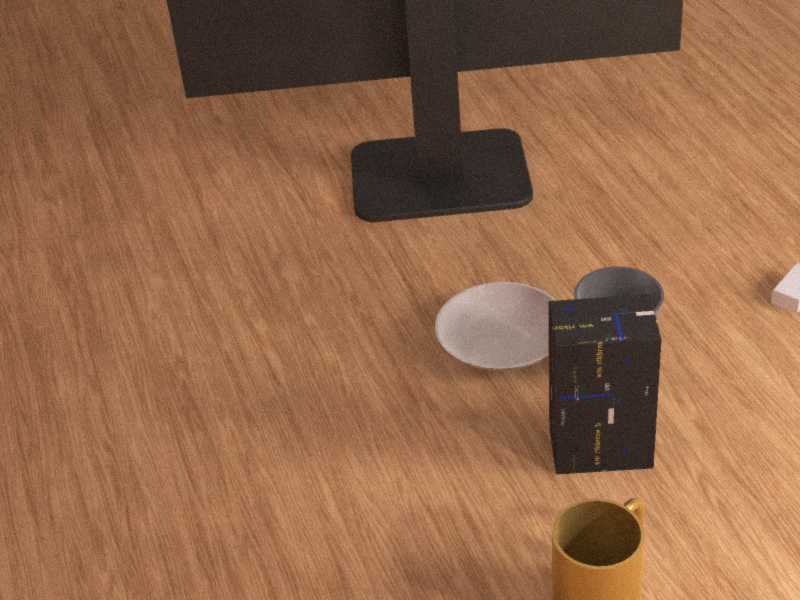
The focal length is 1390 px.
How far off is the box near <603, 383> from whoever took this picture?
Approximately 1.27 meters.
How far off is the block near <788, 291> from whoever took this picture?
Approximately 1.49 meters.
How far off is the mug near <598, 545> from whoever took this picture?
Approximately 1.22 meters.
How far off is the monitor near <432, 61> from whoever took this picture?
Approximately 1.61 meters.
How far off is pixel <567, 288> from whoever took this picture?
Approximately 1.56 meters.
